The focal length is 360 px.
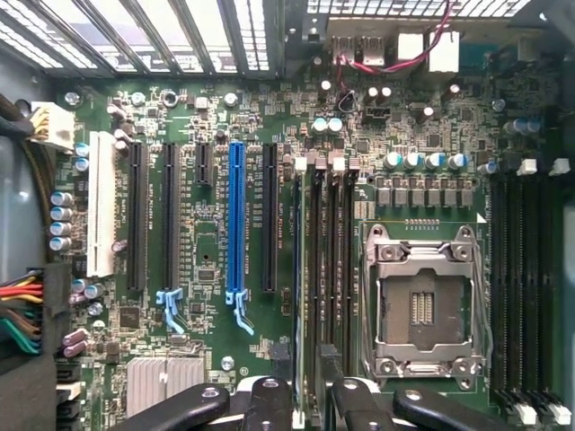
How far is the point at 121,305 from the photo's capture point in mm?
220

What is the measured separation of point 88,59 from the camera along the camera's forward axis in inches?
7.89

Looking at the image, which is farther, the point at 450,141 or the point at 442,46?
the point at 450,141

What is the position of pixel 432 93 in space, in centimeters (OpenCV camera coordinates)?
(9.3, -8.1, 22.5)

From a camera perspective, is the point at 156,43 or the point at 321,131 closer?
the point at 156,43

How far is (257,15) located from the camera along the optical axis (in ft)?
0.51

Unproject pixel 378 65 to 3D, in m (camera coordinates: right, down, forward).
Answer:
(0.055, -0.092, 0.210)

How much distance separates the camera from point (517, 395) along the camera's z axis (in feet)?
0.70

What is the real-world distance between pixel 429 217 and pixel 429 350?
83 millimetres

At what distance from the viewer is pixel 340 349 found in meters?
0.22

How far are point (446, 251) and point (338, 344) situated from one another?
0.289 ft

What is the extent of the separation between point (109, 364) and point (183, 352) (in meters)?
0.05

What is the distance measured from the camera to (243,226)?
21.6cm

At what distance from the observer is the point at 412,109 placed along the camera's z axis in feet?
0.73

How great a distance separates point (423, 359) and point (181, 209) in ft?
0.58

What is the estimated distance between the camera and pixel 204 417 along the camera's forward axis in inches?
3.14

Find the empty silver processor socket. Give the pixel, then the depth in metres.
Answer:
(423,302), 0.222 metres

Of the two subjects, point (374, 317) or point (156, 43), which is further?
point (374, 317)
